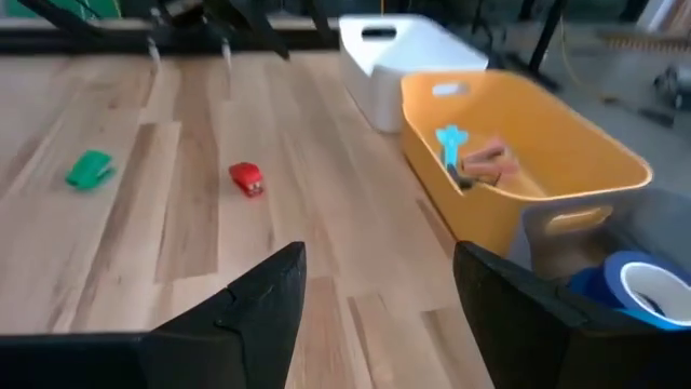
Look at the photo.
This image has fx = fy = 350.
The surface at [632, 84] — depth in meters? A rough figure will do. Digits only.
=> 2.9
What is the depth value of the surface at [573, 65] in meters? A rough figure will do. Digits only.
=> 3.2
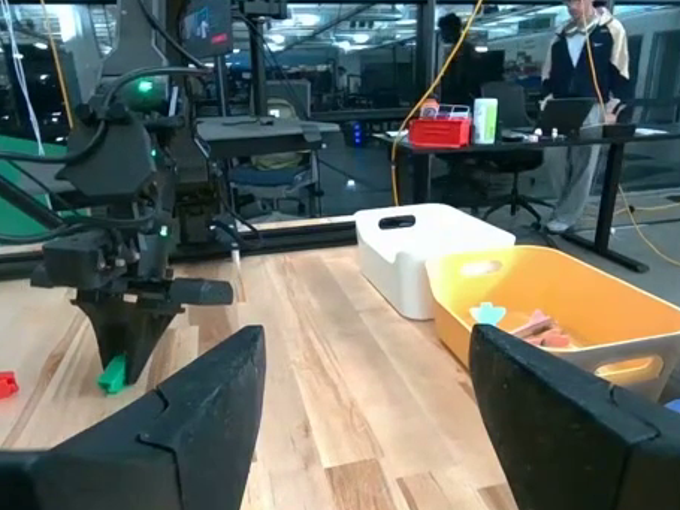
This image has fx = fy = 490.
The surface at [561, 322] — depth in meters? A rough figure will do. Digits only.
=> 0.5
What is the depth value of the surface at [396, 474] in meters? A rough figure will do. Digits only.
=> 0.3
